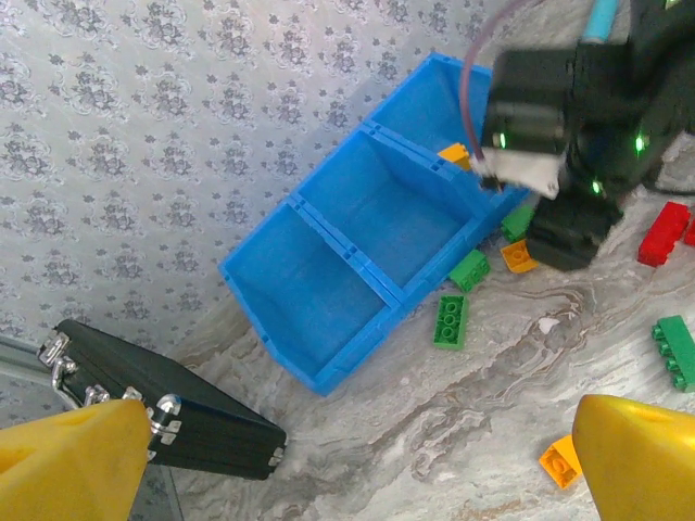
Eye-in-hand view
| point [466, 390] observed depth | 48.7 cm |
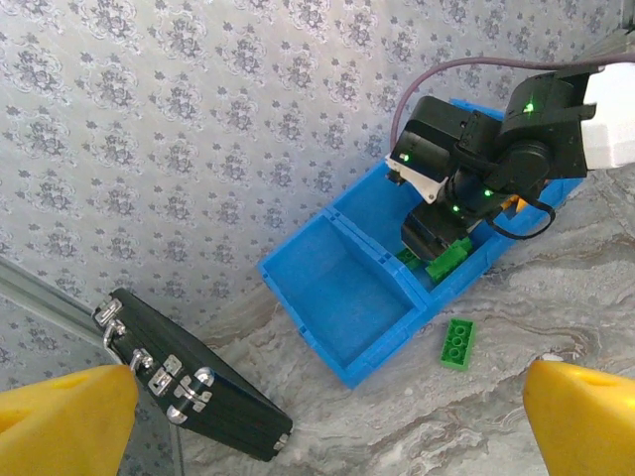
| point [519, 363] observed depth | 48.2 cm |
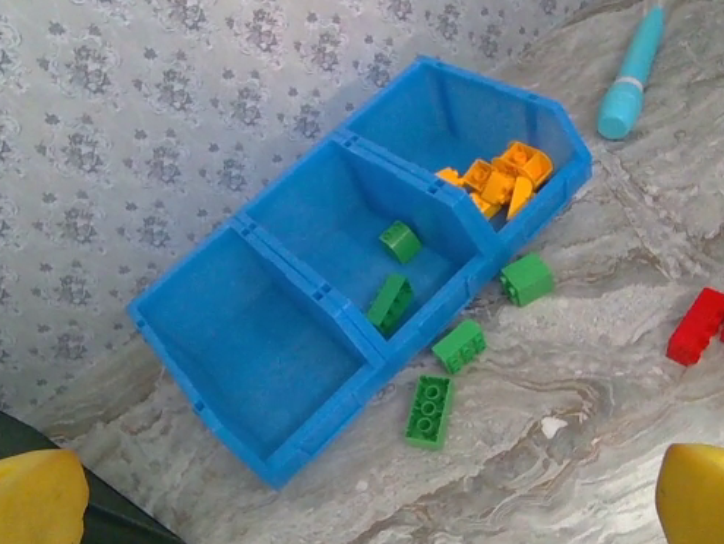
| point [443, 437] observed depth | 52.3 cm |
